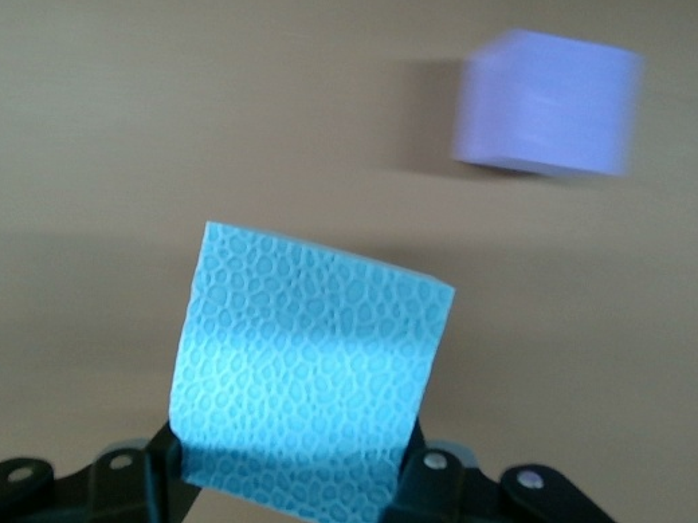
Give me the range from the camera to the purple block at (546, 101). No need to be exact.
25 centimeters
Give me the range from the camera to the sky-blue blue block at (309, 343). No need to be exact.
12 centimeters
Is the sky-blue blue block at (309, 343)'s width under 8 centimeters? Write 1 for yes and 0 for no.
1
